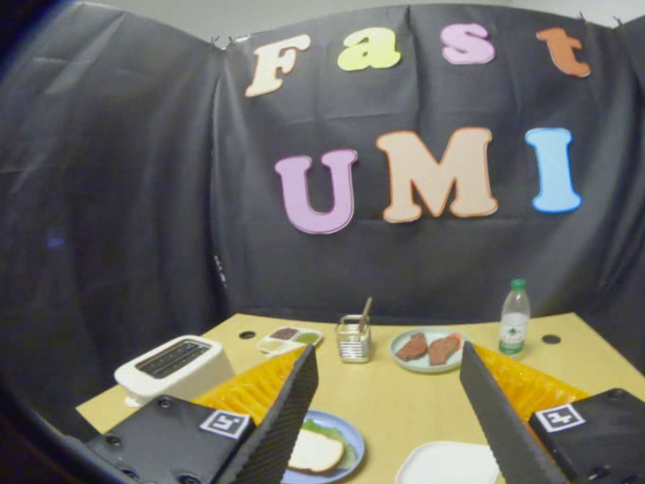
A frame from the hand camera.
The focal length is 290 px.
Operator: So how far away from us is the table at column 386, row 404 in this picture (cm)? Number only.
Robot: 46.0
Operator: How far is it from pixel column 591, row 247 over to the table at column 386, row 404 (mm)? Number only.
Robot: 775
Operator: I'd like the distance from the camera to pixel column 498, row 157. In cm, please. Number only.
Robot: 69.2
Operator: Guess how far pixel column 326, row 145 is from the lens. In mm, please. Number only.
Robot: 911
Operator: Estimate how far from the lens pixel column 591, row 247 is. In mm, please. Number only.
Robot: 590
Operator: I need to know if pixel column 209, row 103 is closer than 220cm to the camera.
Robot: Yes.
